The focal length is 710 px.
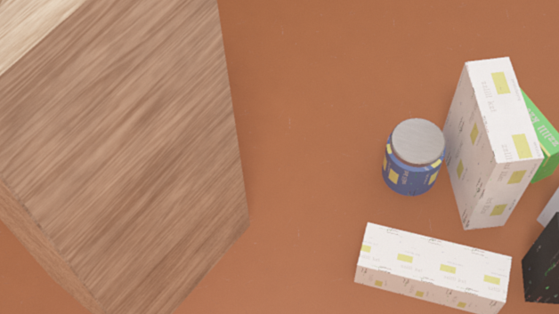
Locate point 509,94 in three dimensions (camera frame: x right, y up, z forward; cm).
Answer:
(31.3, 8.5, 99.0)

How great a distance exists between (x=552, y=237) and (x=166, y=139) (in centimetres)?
53.6

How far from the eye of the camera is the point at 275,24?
134.0 centimetres

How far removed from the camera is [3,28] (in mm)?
519

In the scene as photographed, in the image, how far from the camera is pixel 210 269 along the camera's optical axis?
1.093 meters

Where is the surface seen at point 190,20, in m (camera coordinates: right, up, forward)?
(-0.084, 0.128, 0.663)

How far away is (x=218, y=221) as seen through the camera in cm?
100.8

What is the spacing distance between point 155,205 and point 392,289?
16.70 inches

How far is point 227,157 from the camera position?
91.1 cm

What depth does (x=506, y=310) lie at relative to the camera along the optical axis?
1.056 metres

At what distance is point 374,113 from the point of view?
48.59 inches

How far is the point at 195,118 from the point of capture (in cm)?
77.9

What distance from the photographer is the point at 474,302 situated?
102.1 cm

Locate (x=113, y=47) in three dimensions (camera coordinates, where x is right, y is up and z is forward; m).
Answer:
(-0.139, 0.092, 0.589)
